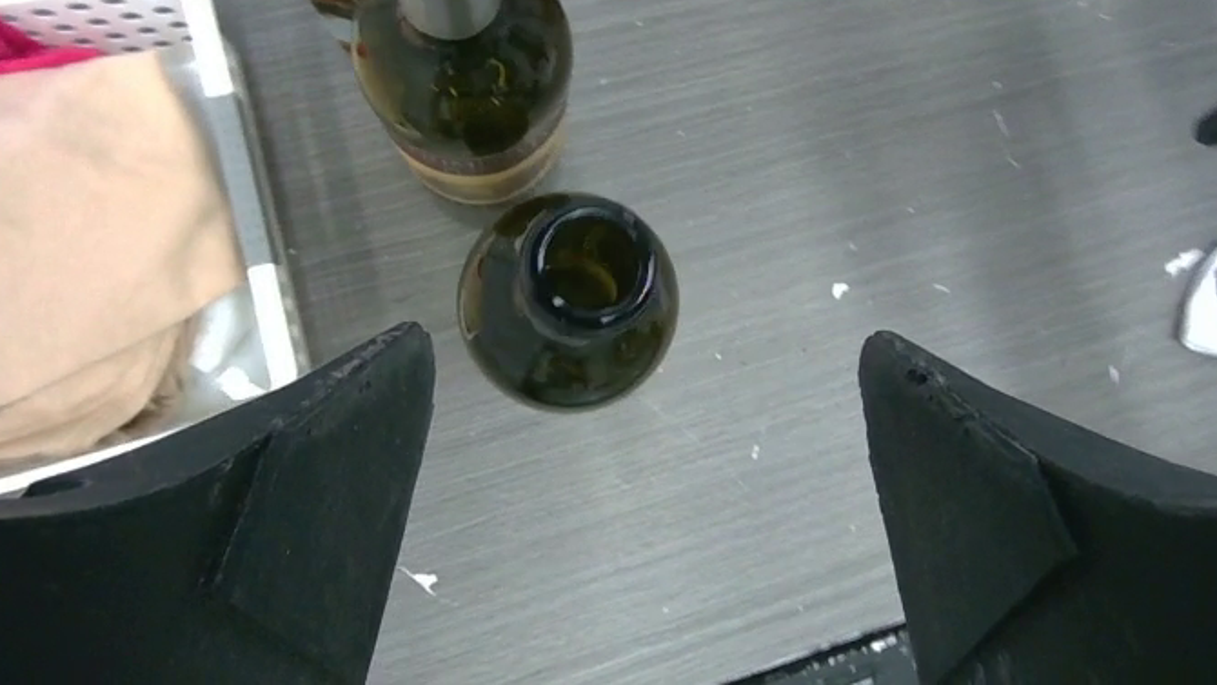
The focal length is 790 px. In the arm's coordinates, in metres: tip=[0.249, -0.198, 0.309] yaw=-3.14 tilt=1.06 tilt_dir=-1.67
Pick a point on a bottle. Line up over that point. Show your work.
Bottle: at (567, 286)
Spot straight below the gripper: (594, 366)
Gap right in the image: about -0.014 m
Gap up in the image: about 0.012 m
Image right, in the arm's axes = (cos(yaw), sin(yaw)) = (cos(-3.14), sin(-3.14)) = (-1.000, -0.002)
Image up, in the arm's axes = (-sin(yaw), cos(yaw)) = (0.002, -1.000)
Move = gap right * image right + gap up * image up = -0.014 * (-1.000, -0.002) + 0.012 * (0.002, -1.000) = (0.014, -0.012) m
Goal = tip + move = (0.249, -0.198) + (0.014, -0.012) = (0.263, -0.210) m
Length of the move = sqrt(0.014^2 + (-0.012)^2) = 0.018 m
Lined up before moving (within 0.02 m)? 0.018 < 0.02, so yes
